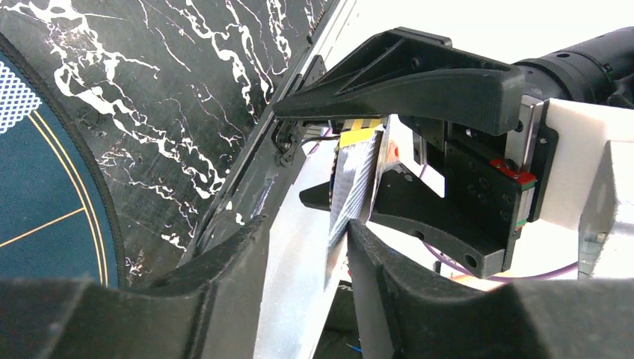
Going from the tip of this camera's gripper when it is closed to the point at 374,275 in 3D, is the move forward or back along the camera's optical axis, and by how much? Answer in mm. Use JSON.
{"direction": "back", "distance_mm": 67}

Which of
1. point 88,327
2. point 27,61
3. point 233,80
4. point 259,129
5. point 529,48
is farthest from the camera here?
point 529,48

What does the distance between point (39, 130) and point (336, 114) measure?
0.715ft

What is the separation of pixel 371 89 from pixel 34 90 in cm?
23.4

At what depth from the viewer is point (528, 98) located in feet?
0.417

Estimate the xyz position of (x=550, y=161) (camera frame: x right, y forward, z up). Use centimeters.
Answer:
(9.9, 13.2, 0.9)

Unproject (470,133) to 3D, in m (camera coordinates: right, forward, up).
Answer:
(0.082, 0.166, 0.025)

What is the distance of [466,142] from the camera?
0.541 feet

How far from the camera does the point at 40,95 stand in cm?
22.7

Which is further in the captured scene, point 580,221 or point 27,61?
point 27,61

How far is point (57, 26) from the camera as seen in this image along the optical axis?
23.2 centimetres

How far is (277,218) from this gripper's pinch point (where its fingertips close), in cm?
41.4

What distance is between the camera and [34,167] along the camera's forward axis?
0.232 meters

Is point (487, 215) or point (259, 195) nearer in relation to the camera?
point (487, 215)

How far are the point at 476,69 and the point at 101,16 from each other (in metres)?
0.282

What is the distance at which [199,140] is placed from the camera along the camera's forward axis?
374 mm

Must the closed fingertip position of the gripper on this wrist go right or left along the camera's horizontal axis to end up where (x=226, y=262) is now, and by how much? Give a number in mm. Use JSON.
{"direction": "left", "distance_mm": 21}

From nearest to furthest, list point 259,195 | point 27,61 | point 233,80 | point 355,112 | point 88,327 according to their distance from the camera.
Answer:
point 88,327 < point 355,112 < point 27,61 < point 233,80 < point 259,195

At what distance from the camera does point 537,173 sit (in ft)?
0.453

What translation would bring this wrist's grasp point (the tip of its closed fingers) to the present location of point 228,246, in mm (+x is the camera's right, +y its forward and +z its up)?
(-24, -48, -2)

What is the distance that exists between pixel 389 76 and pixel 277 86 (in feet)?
1.144

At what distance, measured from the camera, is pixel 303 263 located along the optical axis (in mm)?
690

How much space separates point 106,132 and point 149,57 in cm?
8.2

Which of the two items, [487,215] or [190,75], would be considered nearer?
[487,215]

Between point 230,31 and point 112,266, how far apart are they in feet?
0.944

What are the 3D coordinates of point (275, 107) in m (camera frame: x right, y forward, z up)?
(-0.020, 0.185, 0.043)

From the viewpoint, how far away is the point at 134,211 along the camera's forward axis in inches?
12.40
